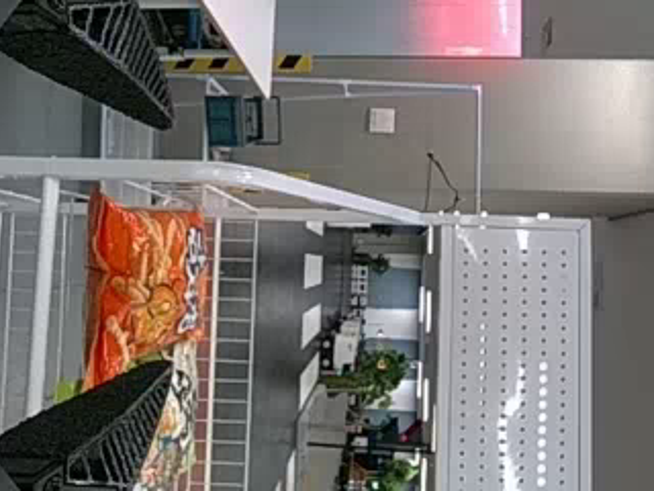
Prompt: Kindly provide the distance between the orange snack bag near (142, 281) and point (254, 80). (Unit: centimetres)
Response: 109.9 centimetres

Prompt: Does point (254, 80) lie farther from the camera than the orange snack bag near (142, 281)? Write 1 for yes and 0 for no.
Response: 1

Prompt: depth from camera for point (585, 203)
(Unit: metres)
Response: 2.349 metres

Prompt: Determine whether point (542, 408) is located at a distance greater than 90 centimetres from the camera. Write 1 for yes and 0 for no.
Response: 0

